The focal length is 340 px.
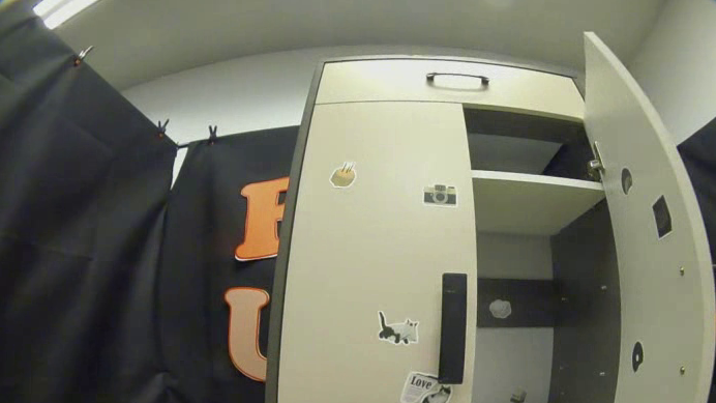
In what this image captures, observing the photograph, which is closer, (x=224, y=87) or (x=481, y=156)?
(x=481, y=156)

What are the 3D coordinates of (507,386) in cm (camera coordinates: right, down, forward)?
(33.9, 44.2, 56.5)

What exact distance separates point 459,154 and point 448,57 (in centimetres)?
31.7

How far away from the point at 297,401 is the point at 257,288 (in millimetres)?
666

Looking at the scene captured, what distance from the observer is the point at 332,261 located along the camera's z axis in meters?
0.44

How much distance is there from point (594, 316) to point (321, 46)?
7.919 ft

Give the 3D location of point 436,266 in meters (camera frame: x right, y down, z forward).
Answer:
(0.104, 0.095, 0.420)

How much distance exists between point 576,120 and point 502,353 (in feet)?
1.89

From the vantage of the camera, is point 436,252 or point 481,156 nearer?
point 436,252

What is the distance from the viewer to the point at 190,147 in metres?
1.30

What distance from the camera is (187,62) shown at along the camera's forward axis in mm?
2261

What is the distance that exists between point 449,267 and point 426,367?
0.495 ft

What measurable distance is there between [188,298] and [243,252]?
270 mm

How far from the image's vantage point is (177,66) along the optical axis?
7.501 ft

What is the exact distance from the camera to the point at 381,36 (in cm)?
206.5

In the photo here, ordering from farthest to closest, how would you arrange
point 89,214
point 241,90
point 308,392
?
point 241,90 > point 89,214 > point 308,392

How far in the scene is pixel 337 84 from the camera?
633 millimetres

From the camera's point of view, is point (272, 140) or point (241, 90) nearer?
point (272, 140)

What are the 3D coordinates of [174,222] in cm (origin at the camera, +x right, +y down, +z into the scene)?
(-68.1, 5.4, 110.0)

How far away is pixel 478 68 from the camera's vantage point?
621 mm

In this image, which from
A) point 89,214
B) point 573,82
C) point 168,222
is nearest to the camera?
point 573,82

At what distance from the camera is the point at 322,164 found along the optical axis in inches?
20.77

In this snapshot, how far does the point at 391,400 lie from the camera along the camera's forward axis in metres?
0.34
